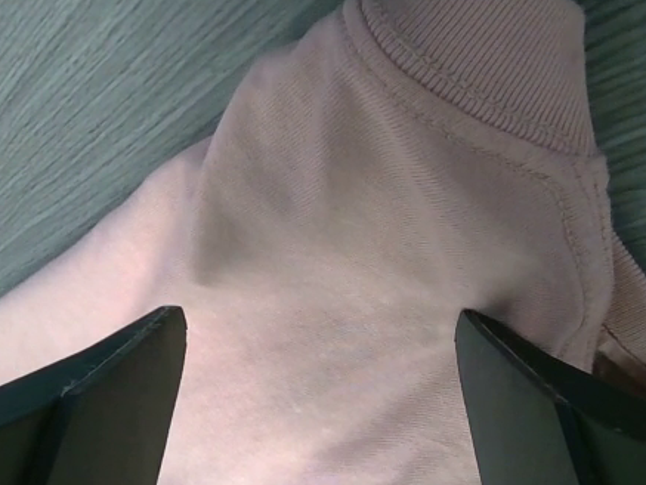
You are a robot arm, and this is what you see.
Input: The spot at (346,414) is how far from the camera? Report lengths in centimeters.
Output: Approximately 18.5 cm.
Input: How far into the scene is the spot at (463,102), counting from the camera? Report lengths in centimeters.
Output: 10.6 cm or so.
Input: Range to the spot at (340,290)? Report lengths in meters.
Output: It's roughly 0.158 m from the lens.
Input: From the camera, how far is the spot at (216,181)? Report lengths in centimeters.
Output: It's about 15.4 cm away.
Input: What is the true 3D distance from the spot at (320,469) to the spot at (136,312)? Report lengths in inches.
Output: About 3.5 in, straight-line.
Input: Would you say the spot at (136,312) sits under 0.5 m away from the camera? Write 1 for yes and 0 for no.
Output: 1
